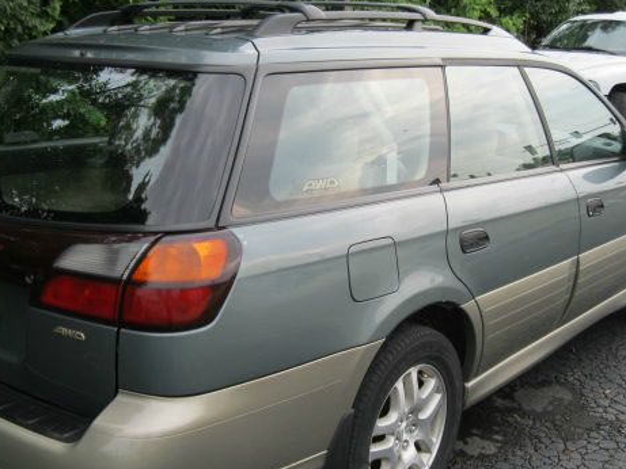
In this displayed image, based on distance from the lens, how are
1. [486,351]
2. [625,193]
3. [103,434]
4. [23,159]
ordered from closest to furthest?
[103,434], [23,159], [486,351], [625,193]

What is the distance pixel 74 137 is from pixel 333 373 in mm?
1121

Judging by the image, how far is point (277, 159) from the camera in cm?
253

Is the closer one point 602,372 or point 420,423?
point 420,423

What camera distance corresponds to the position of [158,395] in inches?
85.8

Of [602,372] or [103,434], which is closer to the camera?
[103,434]

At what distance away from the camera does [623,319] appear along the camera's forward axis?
517 centimetres

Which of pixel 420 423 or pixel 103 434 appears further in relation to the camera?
pixel 420 423

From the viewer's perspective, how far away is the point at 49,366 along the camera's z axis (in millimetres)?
2328

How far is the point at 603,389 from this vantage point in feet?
13.8

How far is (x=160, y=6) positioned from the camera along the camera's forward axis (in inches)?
135

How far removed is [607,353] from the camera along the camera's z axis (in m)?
4.67

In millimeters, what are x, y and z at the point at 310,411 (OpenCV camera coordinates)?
(-8, 526, 2468)

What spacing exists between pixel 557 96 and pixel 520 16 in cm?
1284

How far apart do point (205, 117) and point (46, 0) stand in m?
6.35

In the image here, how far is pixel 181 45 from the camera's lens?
2611mm

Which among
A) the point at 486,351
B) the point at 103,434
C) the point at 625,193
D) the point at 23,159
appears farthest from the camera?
the point at 625,193

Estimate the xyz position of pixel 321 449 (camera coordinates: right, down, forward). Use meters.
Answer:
(0.02, 0.66, 2.54)

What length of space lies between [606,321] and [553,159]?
1778 mm

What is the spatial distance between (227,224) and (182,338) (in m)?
0.35

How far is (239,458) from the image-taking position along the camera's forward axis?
7.59ft

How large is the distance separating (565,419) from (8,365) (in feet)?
8.36

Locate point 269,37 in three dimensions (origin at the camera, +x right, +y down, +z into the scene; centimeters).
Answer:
(-14, -63, 266)
